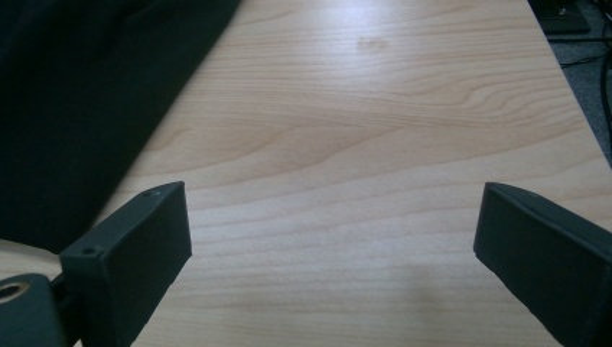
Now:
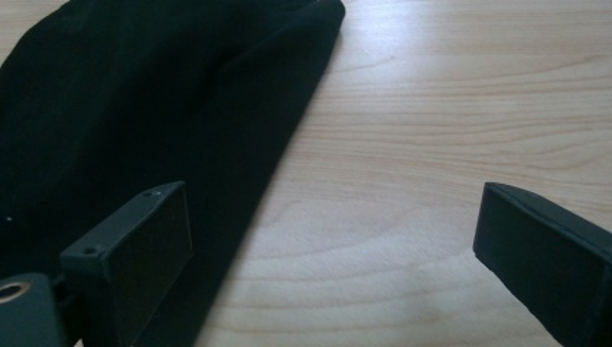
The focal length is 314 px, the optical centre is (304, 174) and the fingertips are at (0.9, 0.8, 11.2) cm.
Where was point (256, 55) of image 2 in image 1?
[161, 9]
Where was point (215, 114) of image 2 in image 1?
[122, 60]
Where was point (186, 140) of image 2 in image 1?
[93, 83]
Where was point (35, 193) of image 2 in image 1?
out of view
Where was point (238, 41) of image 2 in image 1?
out of view
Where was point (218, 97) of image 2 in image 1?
[125, 45]
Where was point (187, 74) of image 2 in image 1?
[95, 23]
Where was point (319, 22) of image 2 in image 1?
out of view
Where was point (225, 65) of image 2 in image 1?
[132, 17]
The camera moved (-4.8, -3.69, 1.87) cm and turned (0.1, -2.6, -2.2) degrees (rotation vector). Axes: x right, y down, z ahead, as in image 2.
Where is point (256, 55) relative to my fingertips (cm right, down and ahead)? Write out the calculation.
Same point in image 1: (161, 9)
Lens distortion: small
Without the rotation = (161, 9) rotated by (-0.1, 2.6, 2.2) degrees = (184, 8)
Parallax in x = 184 - 256 = -72 px
Pixels from centre = 184 - 304 = -120 px
Depth = (focal length × move right - pixels from centre × move ahead) / parallax = (314 × (-4.8) - (-120) × 1.87) / (-72) = (-1507.2 - (-224.4)) / (-72) = -1282.8 / (-72) = 17.8 cm
Right of the camera = (x - centre x) × depth / focal length = (256 - 304) × 17.8 / 314 = -2.7 cm
Down from the camera = (y - centre y) × depth / focal length = (55 - 174) × 17.8 / 314 = -6.7 cm
From the fingertips = (right, down, depth) - fingertips = (-2.7, -6.7, 17.8) - (0.9, 0.8, 11.2) = (-3.6, -7.5, 6.6) cm
Between the fingers? no
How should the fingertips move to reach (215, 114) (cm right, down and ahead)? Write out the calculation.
Same point in image 1: (122, 60)
Lens distortion: small
Without the rotation = (122, 60) rotated by (-0.1, 2.6, 2.2) degrees = (145, 57)
Parallax in x = 145 - 215 = -70 px
Pixels from centre = 145 - 304 = -159 px
Depth = (focal length × move right - pixels from centre × move ahead) / parallax = (314 × (-4.8) - (-159) × 1.87) / (-70) = (-1507.2 - (-297.33)) / (-70) = -1209.87 / (-70) = 17.3 cm
Right of the camera = (x - centre x) × depth / focal length = (215 - 304) × 17.3 / 314 = -4.9 cm
Down from the camera = (y - centre y) × depth / focal length = (114 - 174) × 17.3 / 314 = -3.3 cm
From the fingertips = (right, down, depth) - fingertips = (-4.9, -3.3, 17.3) - (0.9, 0.8, 11.2) = (-5.8, -4.1, 6.1) cm
Between the fingers? no
